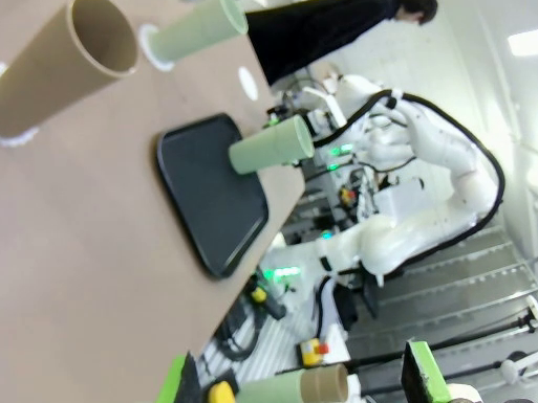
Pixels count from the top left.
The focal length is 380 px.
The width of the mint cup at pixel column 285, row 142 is 75 millimetres.
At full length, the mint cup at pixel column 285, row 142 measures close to 175 millimetres.
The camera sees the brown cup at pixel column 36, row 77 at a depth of 256 millimetres.
